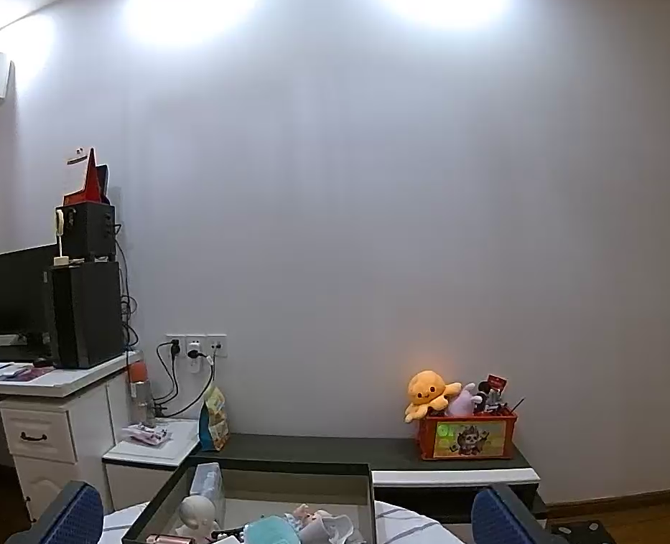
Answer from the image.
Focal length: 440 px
Estimate how far the surface at x=256, y=229 lies from the surface at x=64, y=217 in the physical scene.
68 centimetres
Measure how far the surface at x=375, y=156 and the surface at x=271, y=178 are from each other.
38 centimetres
am i right that the surface at x=424, y=513 is further from camera than the surface at x=498, y=260
No
